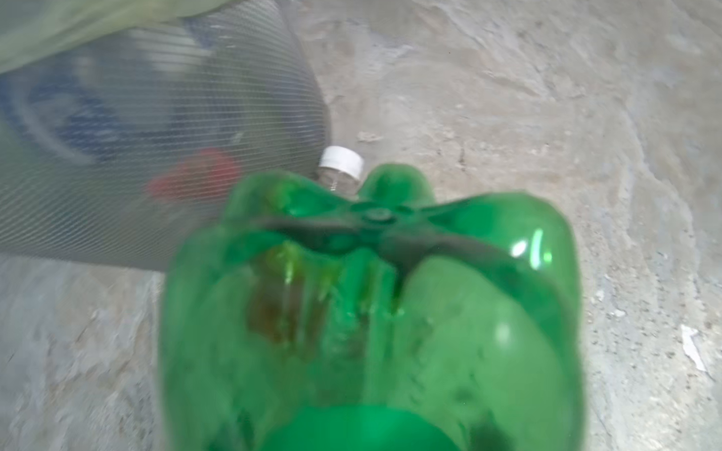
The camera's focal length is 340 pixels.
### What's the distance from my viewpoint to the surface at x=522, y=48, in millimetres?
I'd say 260 millimetres.

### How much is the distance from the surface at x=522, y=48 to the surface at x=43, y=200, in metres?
About 0.305 metres apart.

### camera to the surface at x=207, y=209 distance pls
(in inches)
8.2 inches.

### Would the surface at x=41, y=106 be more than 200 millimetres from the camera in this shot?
No.

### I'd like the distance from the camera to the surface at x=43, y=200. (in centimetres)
I'd say 14.4 centimetres.

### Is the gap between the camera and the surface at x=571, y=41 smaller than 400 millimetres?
Yes.

